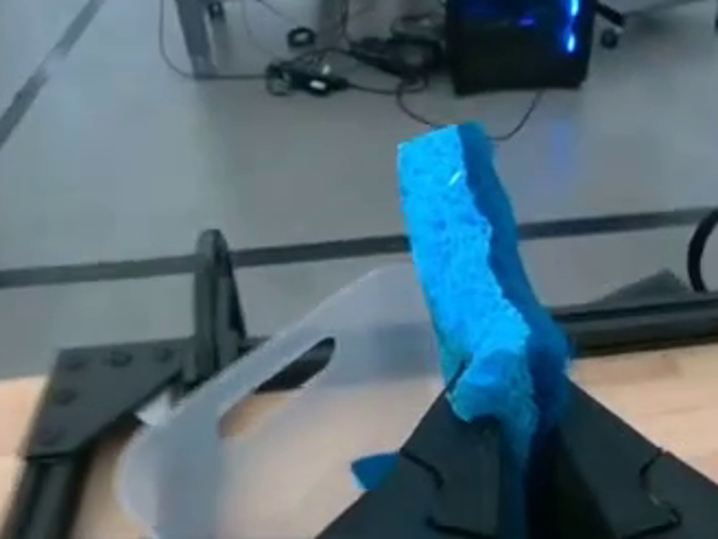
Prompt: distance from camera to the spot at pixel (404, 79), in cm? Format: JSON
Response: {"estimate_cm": 239.1}

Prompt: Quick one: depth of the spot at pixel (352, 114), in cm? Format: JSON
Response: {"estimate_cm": 225.6}

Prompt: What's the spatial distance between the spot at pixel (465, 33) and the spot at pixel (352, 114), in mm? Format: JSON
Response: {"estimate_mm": 438}

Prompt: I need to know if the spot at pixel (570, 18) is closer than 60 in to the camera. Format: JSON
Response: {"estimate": false}

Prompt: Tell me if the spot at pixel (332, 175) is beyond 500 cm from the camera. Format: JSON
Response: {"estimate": false}

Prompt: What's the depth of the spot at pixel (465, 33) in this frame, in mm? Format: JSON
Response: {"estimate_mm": 2188}

